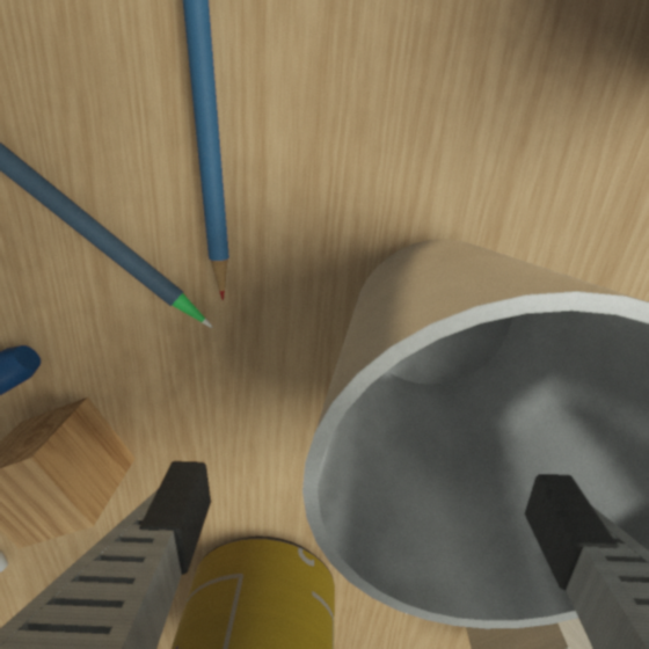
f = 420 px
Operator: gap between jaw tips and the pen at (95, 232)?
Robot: 4.7 inches
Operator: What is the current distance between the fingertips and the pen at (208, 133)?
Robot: 4.4 inches
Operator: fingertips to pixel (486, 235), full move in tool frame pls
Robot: 1.7 inches right, then 1.9 inches up, then 2.7 inches forward
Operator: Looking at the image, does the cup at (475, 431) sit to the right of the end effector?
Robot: yes
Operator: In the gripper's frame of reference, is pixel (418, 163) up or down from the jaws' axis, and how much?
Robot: 2.8 inches up
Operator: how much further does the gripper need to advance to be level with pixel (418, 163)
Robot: 2.7 inches
